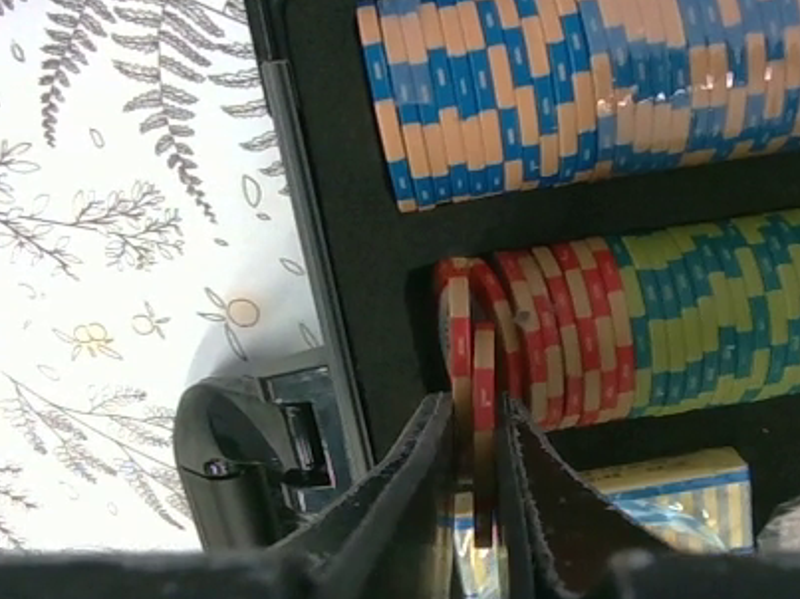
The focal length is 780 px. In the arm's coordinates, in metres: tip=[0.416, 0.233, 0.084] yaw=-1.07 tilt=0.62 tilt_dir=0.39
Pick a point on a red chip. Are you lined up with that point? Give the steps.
Red chip: pixel (483, 369)
Where the gripper would land if it went straight down: (471, 413)
Error right in the picture: about 0.001 m
Error up in the picture: about 0.013 m
Picture right, in the arm's axes = (cos(yaw), sin(yaw)) = (cos(-1.07), sin(-1.07)) = (0.480, -0.877)
Picture up, in the arm's axes = (-sin(yaw), cos(yaw)) = (0.877, 0.480)
Move = error right * picture right + error up * picture up = 0.001 * (0.480, -0.877) + 0.013 * (0.877, 0.480) = (0.012, 0.005) m
Target = tip + move = (0.416, 0.233) + (0.012, 0.005) = (0.428, 0.238) m
Length of the move = sqrt(0.012^2 + 0.005^2) = 0.013 m
Lined up (within 0.02 m)? 0.013 < 0.02, so yes
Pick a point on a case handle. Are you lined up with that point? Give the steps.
Case handle: pixel (239, 459)
Where the gripper would land if it went straight down: (471, 413)
Error right in the picture: about -0.056 m
Error up in the picture: about -0.029 m
Picture right, in the arm's axes = (cos(yaw), sin(yaw)) = (cos(-1.07), sin(-1.07)) = (0.480, -0.877)
Picture up, in the arm's axes = (-sin(yaw), cos(yaw)) = (0.877, 0.480)
Move = error right * picture right + error up * picture up = -0.056 * (0.480, -0.877) + (-0.029) * (0.877, 0.480) = (-0.052, 0.035) m
Target = tip + move = (0.416, 0.233) + (-0.052, 0.035) = (0.364, 0.268) m
Length of the move = sqrt((-0.052)^2 + 0.035^2) = 0.063 m
Lined up (within 0.02 m)? 0.063 >= 0.02, so no
